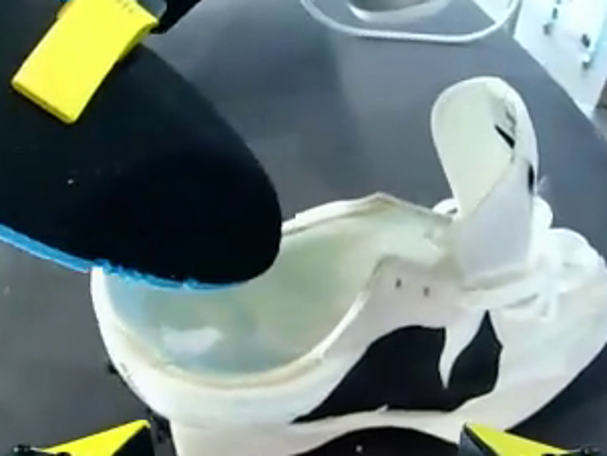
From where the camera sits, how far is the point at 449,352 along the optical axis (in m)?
0.167

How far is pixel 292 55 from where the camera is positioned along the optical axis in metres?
0.500

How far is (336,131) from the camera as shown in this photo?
1.284 feet

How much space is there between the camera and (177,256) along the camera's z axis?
0.107m

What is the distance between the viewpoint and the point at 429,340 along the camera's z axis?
161 millimetres

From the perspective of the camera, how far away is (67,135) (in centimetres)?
9.4

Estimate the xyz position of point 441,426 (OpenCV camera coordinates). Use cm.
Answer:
(7.2, 10.2, 19.5)

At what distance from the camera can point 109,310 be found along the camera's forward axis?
0.443 ft

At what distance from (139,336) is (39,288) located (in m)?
0.206

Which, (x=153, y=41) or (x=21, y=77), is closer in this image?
(x=21, y=77)

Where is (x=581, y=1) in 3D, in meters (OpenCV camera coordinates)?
(1.991, -1.716, 2.283)

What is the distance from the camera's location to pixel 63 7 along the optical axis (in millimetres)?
103

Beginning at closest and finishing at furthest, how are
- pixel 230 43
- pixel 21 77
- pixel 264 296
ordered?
pixel 21 77, pixel 264 296, pixel 230 43

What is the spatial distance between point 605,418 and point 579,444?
0.029 metres

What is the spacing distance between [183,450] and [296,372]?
3.79 inches

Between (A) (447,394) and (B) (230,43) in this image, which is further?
(B) (230,43)

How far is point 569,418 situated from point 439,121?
0.202 m

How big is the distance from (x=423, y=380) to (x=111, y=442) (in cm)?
12.8

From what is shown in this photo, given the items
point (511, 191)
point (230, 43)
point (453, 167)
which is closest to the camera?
point (511, 191)

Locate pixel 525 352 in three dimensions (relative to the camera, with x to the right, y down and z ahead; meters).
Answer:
(0.109, 0.059, 0.181)

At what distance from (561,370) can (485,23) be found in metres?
0.606

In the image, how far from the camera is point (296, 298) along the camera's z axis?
0.616ft
